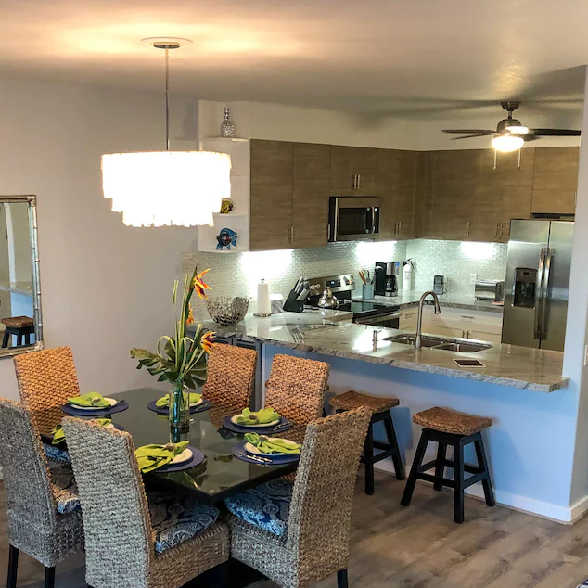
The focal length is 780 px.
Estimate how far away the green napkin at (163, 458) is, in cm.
333.2
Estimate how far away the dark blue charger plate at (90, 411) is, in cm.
400.0
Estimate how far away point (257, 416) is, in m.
3.869
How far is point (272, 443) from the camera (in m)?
3.469
